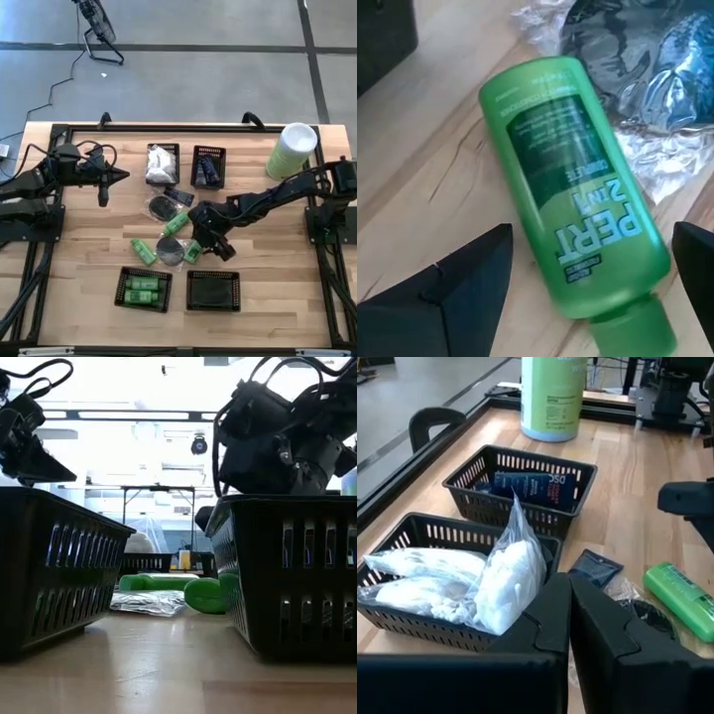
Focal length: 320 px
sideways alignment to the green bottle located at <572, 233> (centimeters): 0.9 left
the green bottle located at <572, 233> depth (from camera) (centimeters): 9.1
